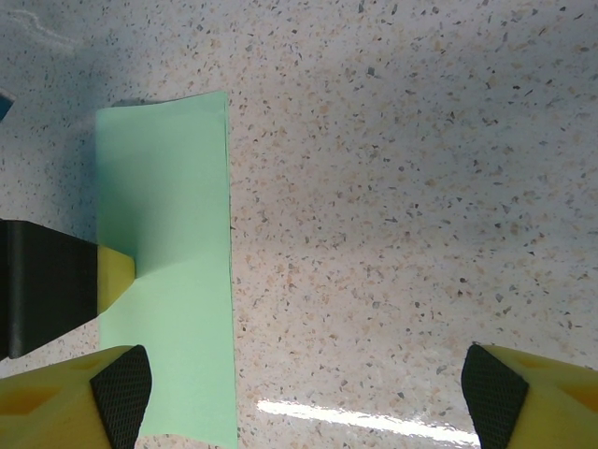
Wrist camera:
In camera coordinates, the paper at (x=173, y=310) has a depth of 21.8 cm.
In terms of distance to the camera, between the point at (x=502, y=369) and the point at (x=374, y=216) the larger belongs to the point at (x=374, y=216).
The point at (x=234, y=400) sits 19.7 cm from the camera.
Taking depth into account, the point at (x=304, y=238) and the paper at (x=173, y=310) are 9.7 cm apart.
